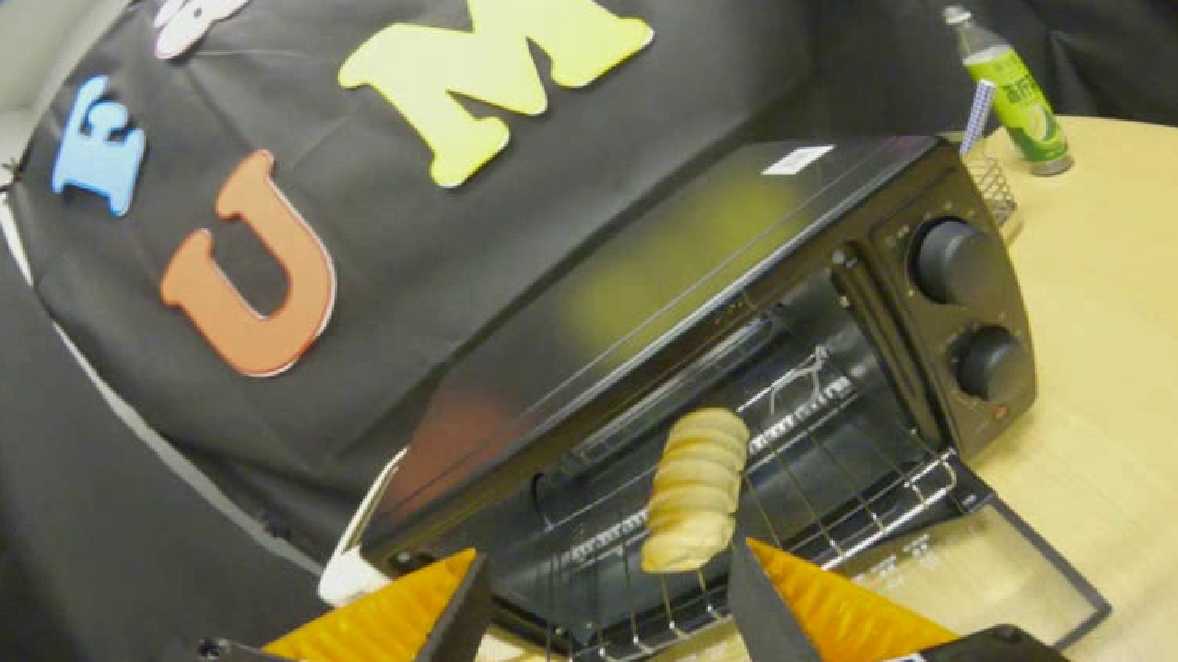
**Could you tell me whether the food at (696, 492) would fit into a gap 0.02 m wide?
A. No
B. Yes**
A.

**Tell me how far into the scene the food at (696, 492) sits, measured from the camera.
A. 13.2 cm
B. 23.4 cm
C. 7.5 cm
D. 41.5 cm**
B.

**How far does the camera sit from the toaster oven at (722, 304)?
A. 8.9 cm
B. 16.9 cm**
B.

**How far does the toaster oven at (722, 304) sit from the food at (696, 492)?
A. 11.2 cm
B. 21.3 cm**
A.

